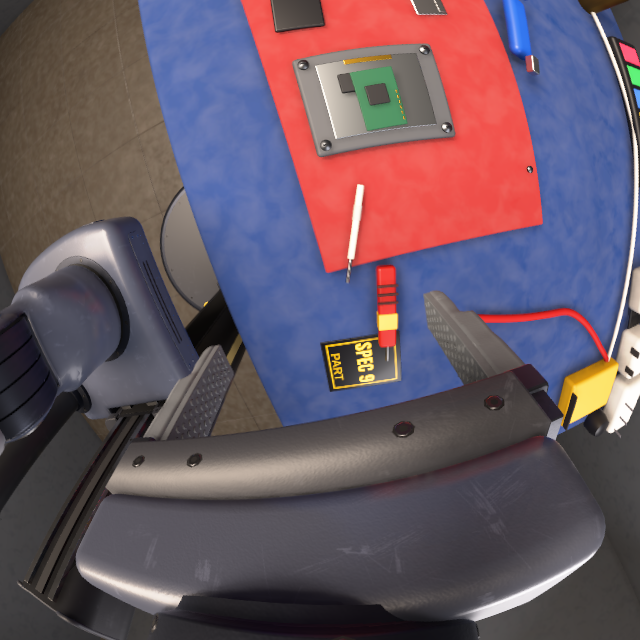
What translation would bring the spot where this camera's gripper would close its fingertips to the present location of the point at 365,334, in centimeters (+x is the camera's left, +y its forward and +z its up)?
(-7.7, 35.6, -1.6)

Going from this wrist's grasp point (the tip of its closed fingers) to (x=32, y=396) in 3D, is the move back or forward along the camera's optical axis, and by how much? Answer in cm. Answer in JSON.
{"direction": "forward", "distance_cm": 2.9}

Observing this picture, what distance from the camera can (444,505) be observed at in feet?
0.127

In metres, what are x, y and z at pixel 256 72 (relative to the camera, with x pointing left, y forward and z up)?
(0.095, 0.332, 0.369)

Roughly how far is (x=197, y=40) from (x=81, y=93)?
4.489ft

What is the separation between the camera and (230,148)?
38.4cm

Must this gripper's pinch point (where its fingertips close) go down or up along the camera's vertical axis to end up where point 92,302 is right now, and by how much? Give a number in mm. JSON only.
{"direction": "up", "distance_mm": 29}

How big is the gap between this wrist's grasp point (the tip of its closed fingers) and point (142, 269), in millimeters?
308

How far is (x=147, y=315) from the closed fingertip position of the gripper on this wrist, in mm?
294

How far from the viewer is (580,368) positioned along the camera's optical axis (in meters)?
0.553

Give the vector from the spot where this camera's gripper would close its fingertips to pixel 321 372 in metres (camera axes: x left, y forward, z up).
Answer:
(-0.002, 0.389, -0.088)

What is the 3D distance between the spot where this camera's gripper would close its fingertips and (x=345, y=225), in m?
0.307

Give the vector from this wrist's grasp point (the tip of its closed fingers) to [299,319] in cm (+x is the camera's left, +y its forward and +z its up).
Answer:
(3.5, 34.5, 0.9)

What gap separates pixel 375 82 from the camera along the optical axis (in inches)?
12.21

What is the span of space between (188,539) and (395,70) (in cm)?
49.1

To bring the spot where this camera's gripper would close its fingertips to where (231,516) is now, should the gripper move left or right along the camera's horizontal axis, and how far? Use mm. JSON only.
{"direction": "left", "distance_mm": 18}

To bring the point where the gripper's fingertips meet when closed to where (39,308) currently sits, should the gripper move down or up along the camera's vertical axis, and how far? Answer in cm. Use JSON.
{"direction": "up", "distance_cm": 2.1}

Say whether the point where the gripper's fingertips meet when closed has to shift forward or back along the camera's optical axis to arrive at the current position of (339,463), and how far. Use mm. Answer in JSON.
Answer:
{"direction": "back", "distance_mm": 101}

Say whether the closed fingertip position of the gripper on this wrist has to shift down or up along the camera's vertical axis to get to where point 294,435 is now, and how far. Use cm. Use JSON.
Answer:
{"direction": "down", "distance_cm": 1.8}

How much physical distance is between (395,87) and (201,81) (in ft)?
0.954
